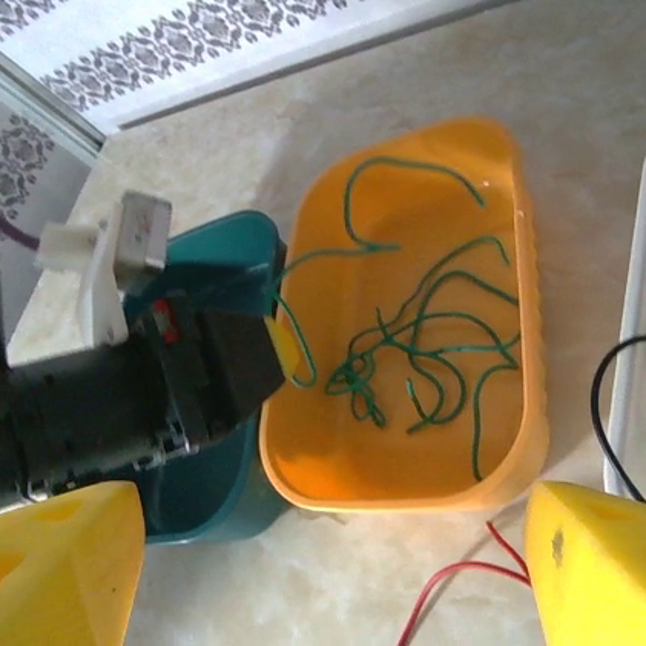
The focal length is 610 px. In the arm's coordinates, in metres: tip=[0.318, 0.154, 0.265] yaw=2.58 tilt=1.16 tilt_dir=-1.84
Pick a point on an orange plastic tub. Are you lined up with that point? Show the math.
Orange plastic tub: pixel (327, 461)
Spot straight below the gripper: (644, 638)
Offset right in the image: about -0.155 m
Offset up in the image: about 0.106 m
Image right, in the arm's axes = (cos(yaw), sin(yaw)) = (cos(2.58), sin(2.58)) = (-0.846, 0.533)
Image up, in the arm's axes = (-sin(yaw), cos(yaw)) = (-0.533, -0.846)
Move = offset right * image right + offset up * image up = -0.155 * (-0.846, 0.533) + 0.106 * (-0.533, -0.846) = (0.075, -0.172) m
Target = tip + move = (0.318, 0.154) + (0.075, -0.172) = (0.393, -0.018) m
Length of the move = sqrt(0.075^2 + (-0.172)^2) = 0.188 m
Lined up (within 0.02 m)? 0.188 >= 0.02, so no
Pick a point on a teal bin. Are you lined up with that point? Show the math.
Teal bin: pixel (212, 493)
Spot straight below the gripper: (644, 638)
Offset right in the image: about -0.265 m
Offset up in the image: about 0.107 m
Image right, in the arm's axes = (cos(yaw), sin(yaw)) = (cos(2.58), sin(2.58)) = (-0.846, 0.533)
Image up, in the arm's axes = (-sin(yaw), cos(yaw)) = (-0.533, -0.846)
Move = offset right * image right + offset up * image up = -0.265 * (-0.846, 0.533) + 0.107 * (-0.533, -0.846) = (0.167, -0.232) m
Target = tip + move = (0.318, 0.154) + (0.167, -0.232) = (0.485, -0.078) m
Length of the move = sqrt(0.167^2 + (-0.232)^2) = 0.286 m
Lined up (within 0.02 m)? 0.286 >= 0.02, so no
